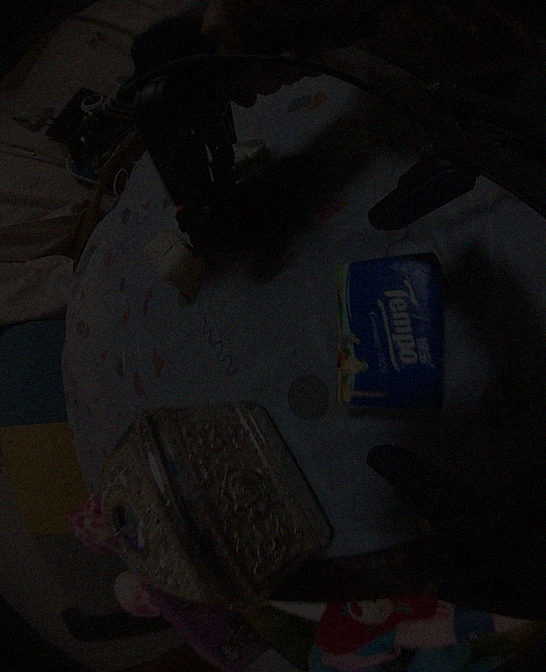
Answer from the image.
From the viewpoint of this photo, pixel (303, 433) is 16cm away.
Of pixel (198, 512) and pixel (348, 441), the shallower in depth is pixel (198, 512).
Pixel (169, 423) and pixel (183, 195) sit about 13cm from each other.
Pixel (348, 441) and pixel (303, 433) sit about 3cm from each other.
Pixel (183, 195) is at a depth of 13cm.
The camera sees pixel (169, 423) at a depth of 12cm.
